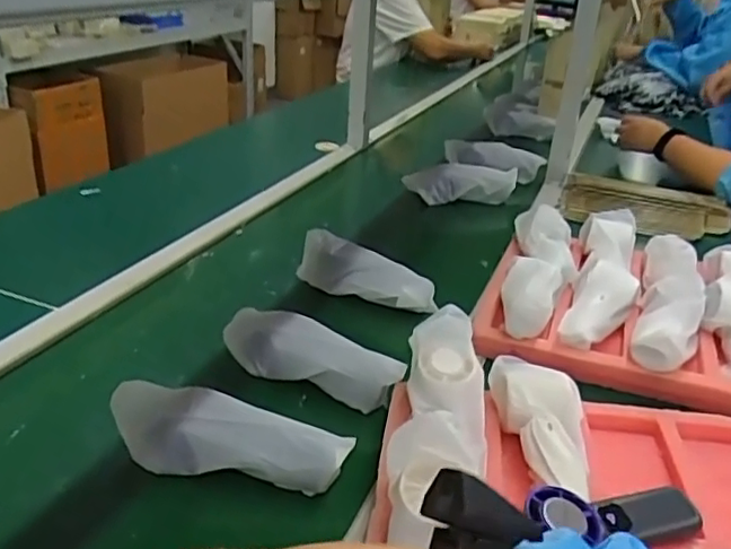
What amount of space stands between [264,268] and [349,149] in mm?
530

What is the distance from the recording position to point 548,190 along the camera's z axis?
120.8 centimetres

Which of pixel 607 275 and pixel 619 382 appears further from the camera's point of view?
pixel 607 275

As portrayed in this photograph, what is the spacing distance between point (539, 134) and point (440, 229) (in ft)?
1.77

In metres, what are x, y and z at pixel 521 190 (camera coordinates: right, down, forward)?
(0.301, -0.162, 1.283)

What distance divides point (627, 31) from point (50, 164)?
1969 millimetres

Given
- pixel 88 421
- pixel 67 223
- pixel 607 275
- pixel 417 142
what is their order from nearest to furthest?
pixel 88 421 < pixel 607 275 < pixel 67 223 < pixel 417 142

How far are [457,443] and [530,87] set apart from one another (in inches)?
57.64

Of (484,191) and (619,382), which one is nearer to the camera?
(619,382)

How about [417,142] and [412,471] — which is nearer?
[412,471]

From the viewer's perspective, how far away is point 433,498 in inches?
13.87

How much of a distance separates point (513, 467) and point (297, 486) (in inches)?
7.31

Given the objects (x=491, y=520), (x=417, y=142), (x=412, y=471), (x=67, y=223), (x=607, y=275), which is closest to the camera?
(x=491, y=520)

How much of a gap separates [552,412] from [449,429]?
0.13 metres

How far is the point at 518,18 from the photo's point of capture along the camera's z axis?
2.67 metres

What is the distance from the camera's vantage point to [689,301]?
0.74 metres

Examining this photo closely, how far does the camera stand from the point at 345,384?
0.65 m

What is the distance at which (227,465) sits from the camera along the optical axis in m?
0.55

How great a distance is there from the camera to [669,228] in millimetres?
1071

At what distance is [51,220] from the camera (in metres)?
0.98

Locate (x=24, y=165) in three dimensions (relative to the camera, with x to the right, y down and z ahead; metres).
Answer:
(-1.169, -0.373, 2.285)

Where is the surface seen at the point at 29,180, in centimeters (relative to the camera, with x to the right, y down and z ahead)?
(-117.8, -33.1, 234.2)

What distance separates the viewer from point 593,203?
3.692 ft
